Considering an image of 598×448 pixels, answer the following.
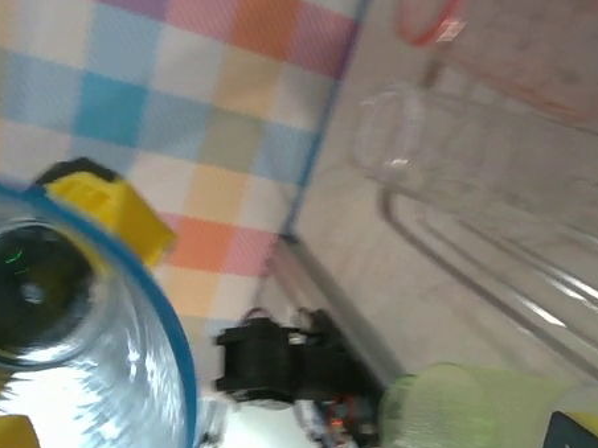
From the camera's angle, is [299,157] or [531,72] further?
[299,157]

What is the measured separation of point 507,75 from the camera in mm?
426

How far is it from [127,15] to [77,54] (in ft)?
0.27

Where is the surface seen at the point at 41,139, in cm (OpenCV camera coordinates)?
(-34.4, -11.3, 68.6)

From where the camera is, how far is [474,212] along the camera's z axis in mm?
463

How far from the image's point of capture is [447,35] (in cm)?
30.6

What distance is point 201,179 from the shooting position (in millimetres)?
786

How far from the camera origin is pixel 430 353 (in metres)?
0.48

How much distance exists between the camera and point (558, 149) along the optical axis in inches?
15.55

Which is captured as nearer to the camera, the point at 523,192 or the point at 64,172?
the point at 64,172

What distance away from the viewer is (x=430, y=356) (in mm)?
478

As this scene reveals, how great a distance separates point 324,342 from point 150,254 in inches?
17.35

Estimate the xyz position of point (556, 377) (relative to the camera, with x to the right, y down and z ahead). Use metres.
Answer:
(0.179, 0.107, 0.361)

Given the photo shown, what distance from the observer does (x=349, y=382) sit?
57.4 cm

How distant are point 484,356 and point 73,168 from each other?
343 mm

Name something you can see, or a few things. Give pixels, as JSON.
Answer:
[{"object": "clear cup", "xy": [422, 144]}]

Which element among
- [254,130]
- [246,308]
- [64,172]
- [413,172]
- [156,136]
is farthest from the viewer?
[246,308]

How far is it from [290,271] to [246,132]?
219 millimetres
